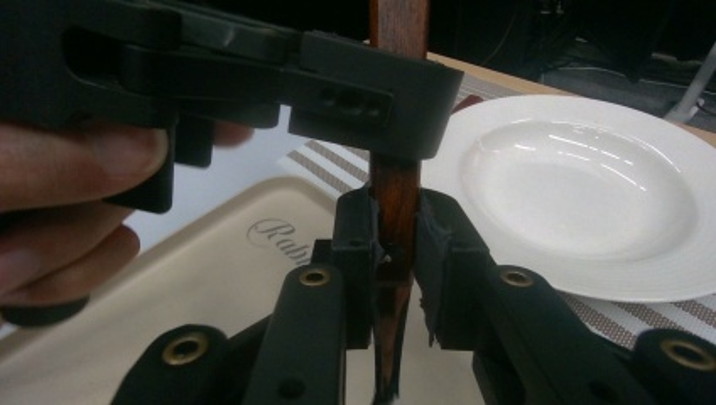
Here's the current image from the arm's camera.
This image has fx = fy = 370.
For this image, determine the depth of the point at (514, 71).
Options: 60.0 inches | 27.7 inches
60.0 inches

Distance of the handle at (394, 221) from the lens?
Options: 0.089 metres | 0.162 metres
0.089 metres

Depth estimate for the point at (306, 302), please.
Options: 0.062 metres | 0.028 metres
0.062 metres

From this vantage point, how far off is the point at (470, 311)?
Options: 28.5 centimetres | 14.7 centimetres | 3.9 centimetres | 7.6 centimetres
7.6 centimetres

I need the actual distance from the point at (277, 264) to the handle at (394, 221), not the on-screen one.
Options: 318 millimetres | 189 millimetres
189 millimetres

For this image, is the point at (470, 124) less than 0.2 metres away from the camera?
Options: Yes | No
No

